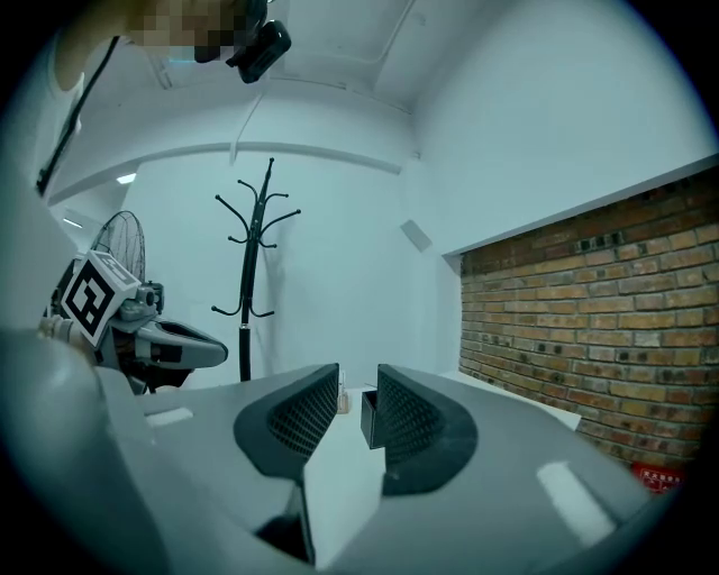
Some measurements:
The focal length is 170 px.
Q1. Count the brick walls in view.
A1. There is one brick wall.

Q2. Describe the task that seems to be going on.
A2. The gripper's open jaws seem to be lined up to grasp a small object on the white surface ahead.

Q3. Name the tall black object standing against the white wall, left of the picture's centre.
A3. It is a coat rack with curved hooks.

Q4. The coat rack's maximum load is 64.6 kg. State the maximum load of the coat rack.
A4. 64.6 kg

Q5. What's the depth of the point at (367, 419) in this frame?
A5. 33 cm

